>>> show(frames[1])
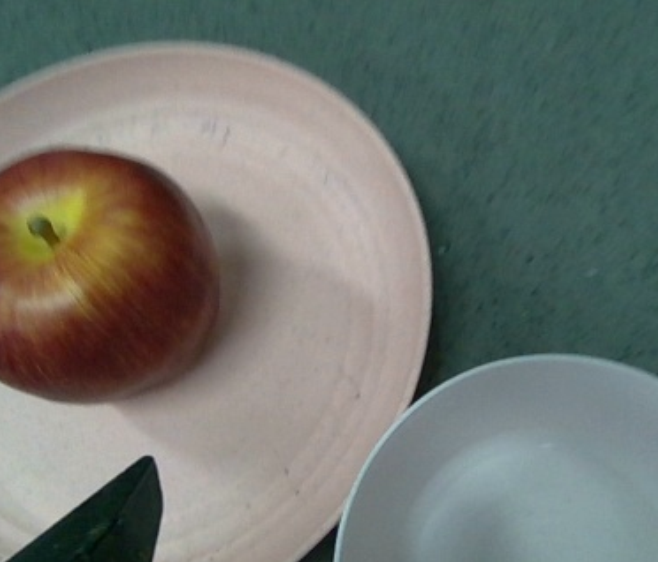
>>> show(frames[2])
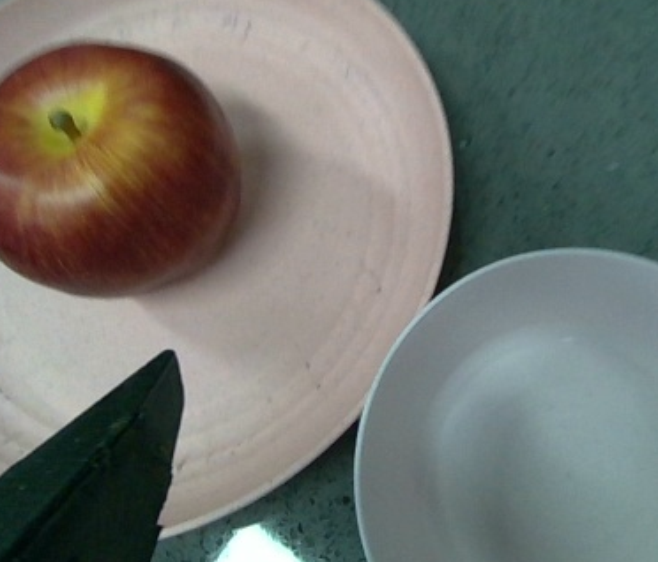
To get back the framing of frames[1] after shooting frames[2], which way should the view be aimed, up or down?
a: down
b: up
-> b
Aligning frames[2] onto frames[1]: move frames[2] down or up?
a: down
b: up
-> a
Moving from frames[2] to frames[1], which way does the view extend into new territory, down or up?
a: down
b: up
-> b
